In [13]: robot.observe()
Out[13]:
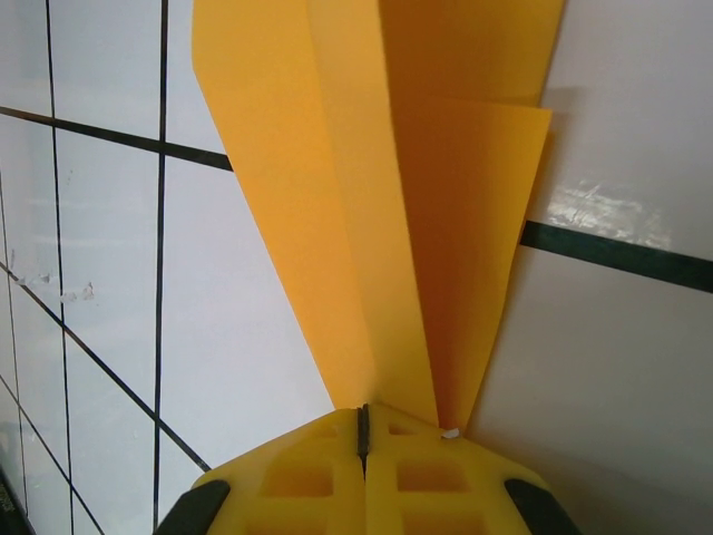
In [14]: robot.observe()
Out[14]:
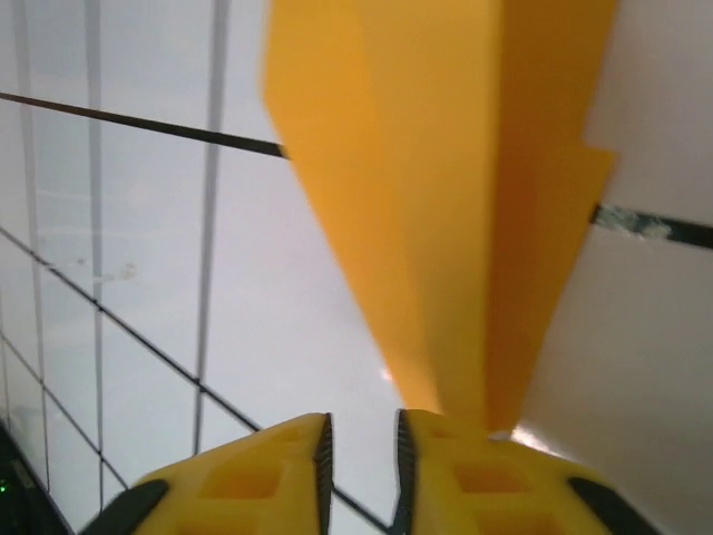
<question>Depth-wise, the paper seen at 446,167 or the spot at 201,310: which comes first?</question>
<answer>paper seen at 446,167</answer>
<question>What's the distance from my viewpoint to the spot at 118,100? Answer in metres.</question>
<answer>0.195</answer>
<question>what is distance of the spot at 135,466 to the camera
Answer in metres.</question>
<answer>0.239</answer>
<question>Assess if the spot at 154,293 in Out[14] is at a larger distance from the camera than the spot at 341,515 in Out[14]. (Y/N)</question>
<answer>Y</answer>
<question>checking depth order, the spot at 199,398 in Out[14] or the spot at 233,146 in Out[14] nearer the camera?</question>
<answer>spot at 233,146 in Out[14]</answer>
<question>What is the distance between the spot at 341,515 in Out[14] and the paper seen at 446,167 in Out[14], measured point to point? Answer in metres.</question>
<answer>0.112</answer>
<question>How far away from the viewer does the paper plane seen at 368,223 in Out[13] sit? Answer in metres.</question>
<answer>0.084</answer>
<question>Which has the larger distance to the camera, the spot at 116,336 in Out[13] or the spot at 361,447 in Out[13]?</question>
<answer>spot at 116,336 in Out[13]</answer>
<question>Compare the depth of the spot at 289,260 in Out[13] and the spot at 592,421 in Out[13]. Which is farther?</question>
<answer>spot at 289,260 in Out[13]</answer>
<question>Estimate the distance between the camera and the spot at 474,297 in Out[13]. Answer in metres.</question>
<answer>0.074</answer>
